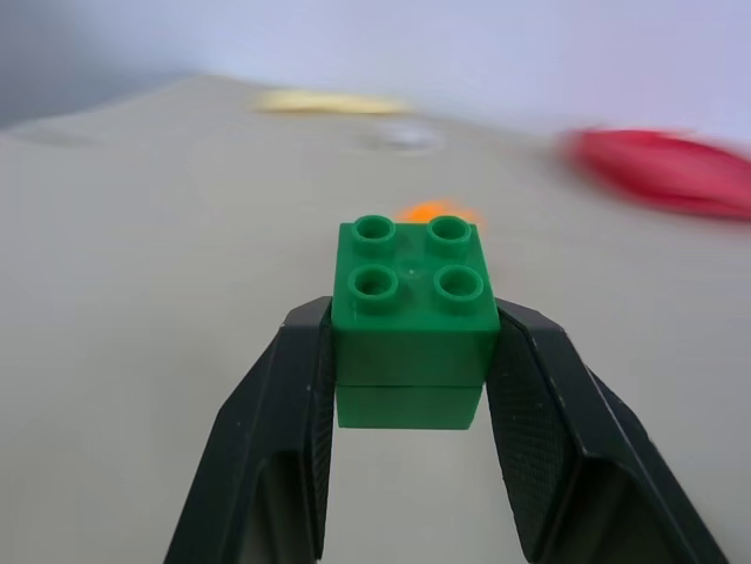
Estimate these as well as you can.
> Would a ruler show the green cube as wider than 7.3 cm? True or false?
False
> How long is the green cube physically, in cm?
Approximately 4.6 cm.
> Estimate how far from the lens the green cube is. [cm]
The green cube sits about 8.4 cm away.
